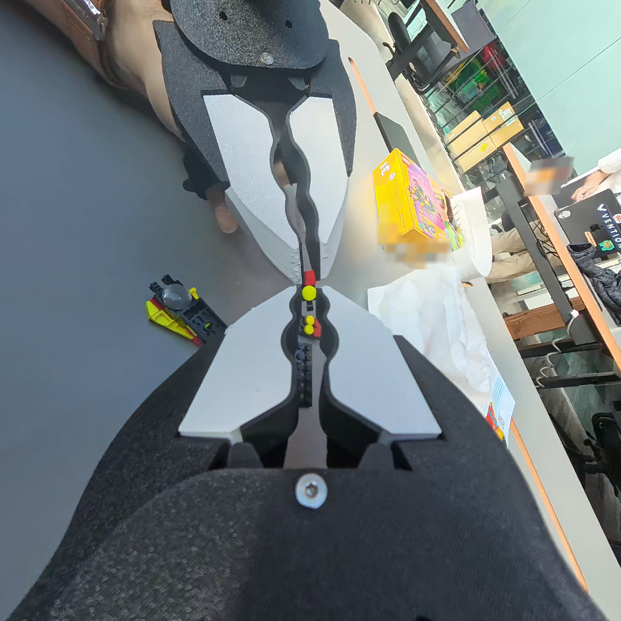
The surface at x=411, y=299 appears at a camera distance of 0.24 metres.
Going straight from the surface at x=411, y=299 to the surface at x=507, y=558 covers 0.21 metres.
The surface at x=507, y=558 has a depth from the camera of 0.04 metres.
The range offset of the surface at x=155, y=158 beyond the surface at x=214, y=597 is 0.15 metres.
Depth-wise, of the surface at x=485, y=154 and the surface at x=197, y=356, the nearer is the surface at x=197, y=356.
The surface at x=294, y=128 appears at a camera distance of 0.13 metres.
The segment joining the surface at x=155, y=158 and the surface at x=197, y=356 has a length of 0.18 metres.
